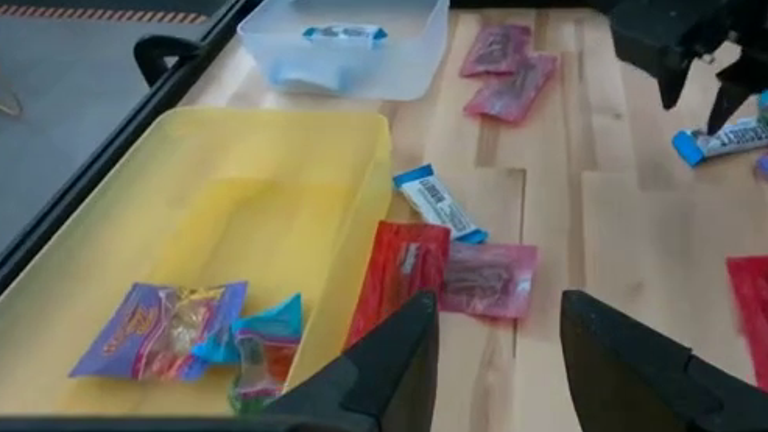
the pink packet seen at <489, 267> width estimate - 0.057 m
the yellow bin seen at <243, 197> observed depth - 0.412 m
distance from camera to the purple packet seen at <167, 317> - 0.322 m
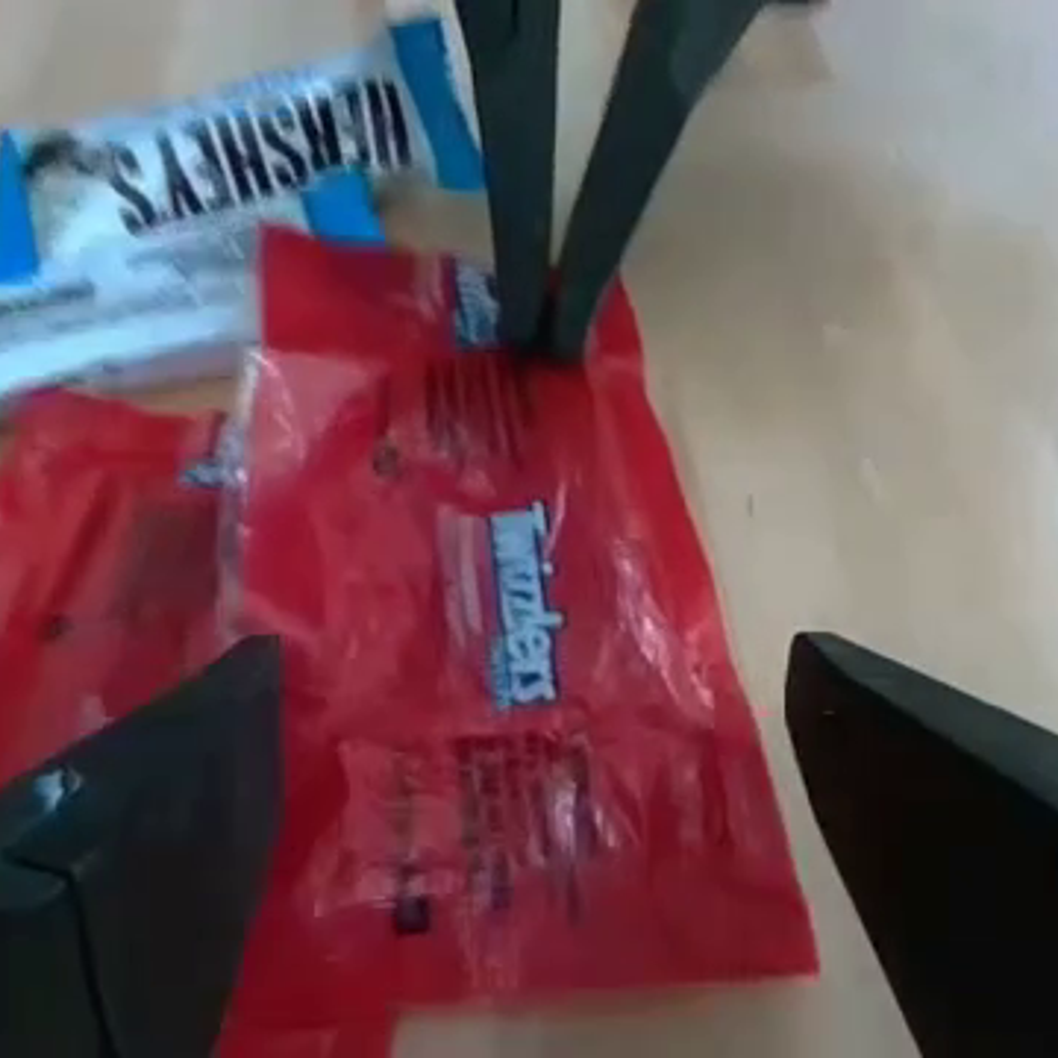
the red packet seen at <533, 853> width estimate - 0.058 m
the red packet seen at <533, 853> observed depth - 0.105 m
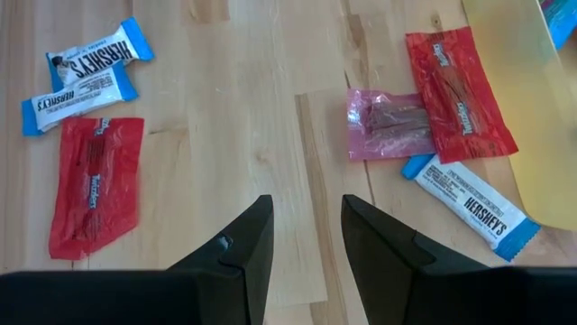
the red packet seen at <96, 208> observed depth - 0.217 m
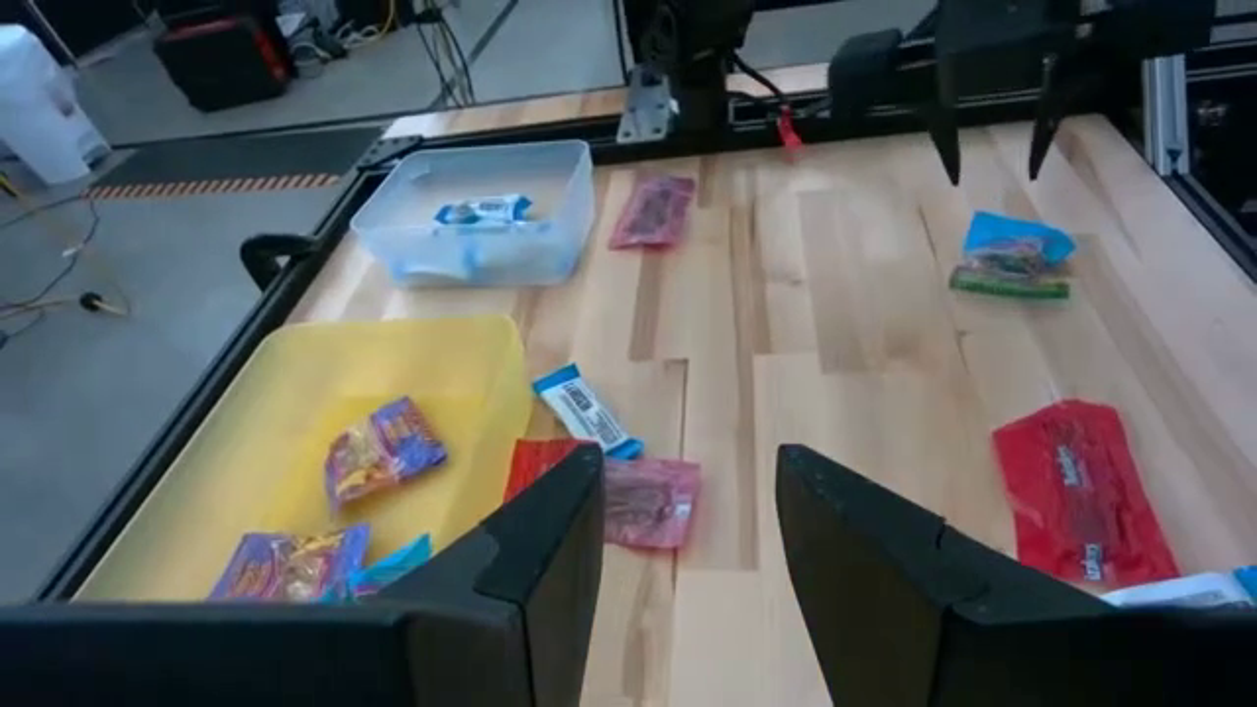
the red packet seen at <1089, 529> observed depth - 0.304 m
